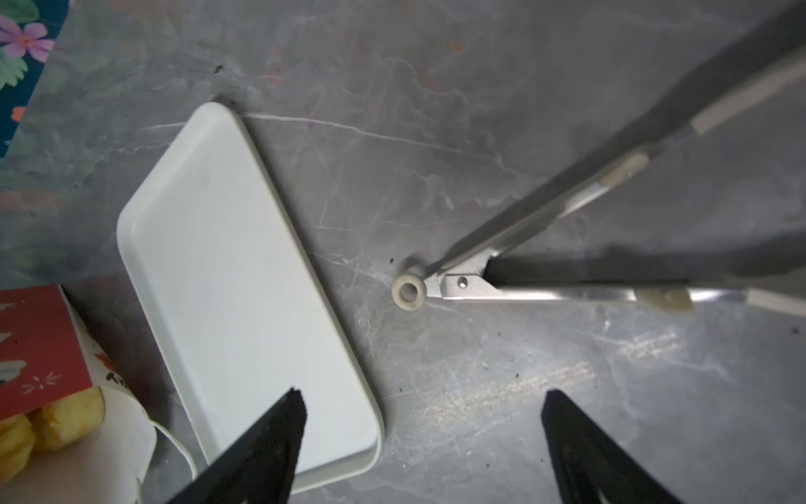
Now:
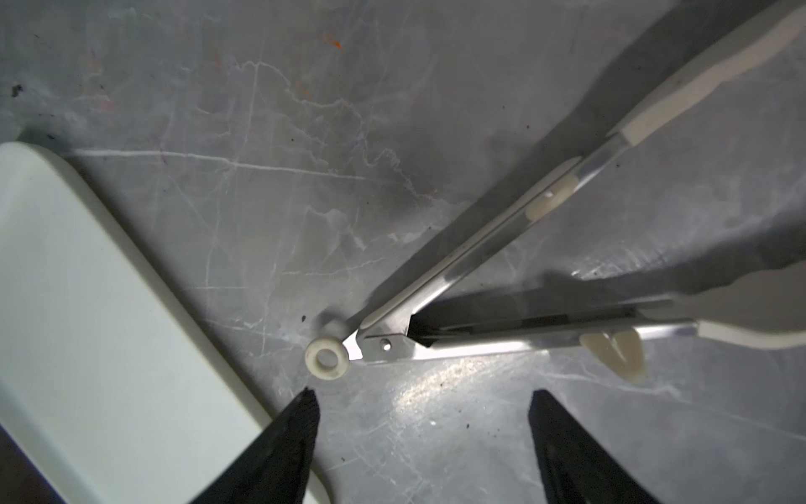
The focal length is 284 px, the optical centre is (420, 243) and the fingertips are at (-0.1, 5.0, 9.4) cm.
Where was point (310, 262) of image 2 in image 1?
[406, 215]
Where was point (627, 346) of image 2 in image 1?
[678, 298]
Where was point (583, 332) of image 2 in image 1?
[638, 288]
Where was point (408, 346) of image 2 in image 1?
[481, 286]
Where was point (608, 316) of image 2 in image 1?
[662, 280]
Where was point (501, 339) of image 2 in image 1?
[562, 289]
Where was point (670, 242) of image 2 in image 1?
[729, 230]
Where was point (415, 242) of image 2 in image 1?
[495, 207]
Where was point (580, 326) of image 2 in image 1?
[636, 284]
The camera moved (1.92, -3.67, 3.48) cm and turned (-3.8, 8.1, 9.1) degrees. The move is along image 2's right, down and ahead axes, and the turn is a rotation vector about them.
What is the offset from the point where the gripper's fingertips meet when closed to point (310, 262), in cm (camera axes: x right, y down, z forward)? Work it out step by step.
Match in image 1: (406, 215)
Lens distortion: small
With the camera's turn undone = (406, 215) rotated by (3.8, -8.1, -9.1) degrees = (359, 201)
Disparity in y = 201 − 262 = -61 px
Pixels from centre = 201 − 243 = -42 px
Depth = (focal length × move down − pixels from centre × move ahead) / disparity = (284 × (-3.67) − (-42) × 3.48) / (-61) = (-1042.28 − (-146.16)) / (-61) = -896.12 / (-61) = 14.7 cm
Right of the camera = (x − centre x) × depth / focal length = (310 − 420) × 14.7 / 284 = -5.7 cm
Down from the camera = (y − centre y) × depth / focal length = (262 − 243) × 14.7 / 284 = 1.0 cm
Offset = (right, down, depth) − fingertips = (-5.7, 1.0, 14.7) − (-0.1, 5.0, 9.4) = (-5.6, -4.0, 5.3) cm
Between the fingers? no
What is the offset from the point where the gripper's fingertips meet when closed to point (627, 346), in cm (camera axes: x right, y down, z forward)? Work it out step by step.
Match in image 1: (678, 298)
Lens distortion: small
With the camera's turn undone = (678, 298) rotated by (3.8, -8.1, -9.1) degrees = (615, 240)
Disparity in y = 240 − 346 = -106 px
Pixels from centre = 240 − 243 = -3 px
Depth = (focal length × move down − pixels from centre × move ahead) / disparity = (284 × (-3.67) − (-3) × 3.48) / (-106) = (-1042.28 − (-10.44)) / (-106) = -1031.84 / (-106) = 9.7 cm
Right of the camera ≈ 7.1 cm
Down from the camera ≈ 3.3 cm
Offset = (right, down, depth) − fingertips = (7.1, 3.3, 9.7) − (-0.1, 5.0, 9.4) = (7.2, -1.7, 0.3) cm
Between the fingers? no
